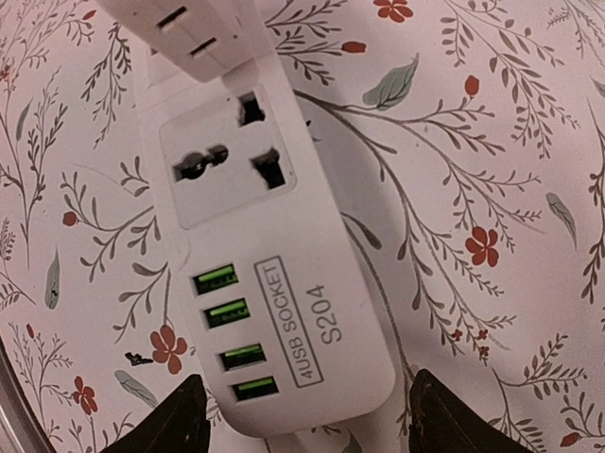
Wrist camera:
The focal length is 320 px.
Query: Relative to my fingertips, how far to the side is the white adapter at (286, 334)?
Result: Left by 5 mm
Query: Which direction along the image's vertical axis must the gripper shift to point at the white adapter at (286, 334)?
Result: Up
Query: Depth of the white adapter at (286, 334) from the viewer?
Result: 77 mm
